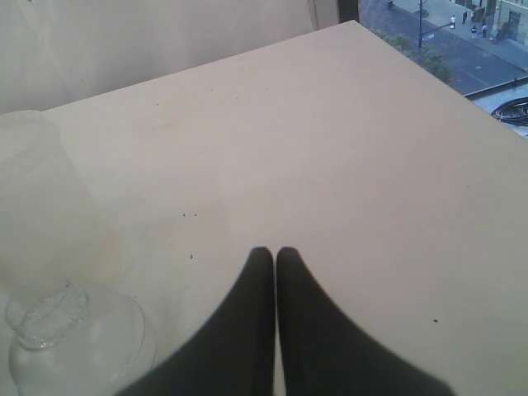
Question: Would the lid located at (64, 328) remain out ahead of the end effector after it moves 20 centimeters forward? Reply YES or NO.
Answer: NO

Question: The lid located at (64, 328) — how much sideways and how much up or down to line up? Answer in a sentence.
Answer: For a straight-on approach to the lid located at (64, 328), shift the end effector 12.7 centimeters to the left and 10.7 centimeters down.

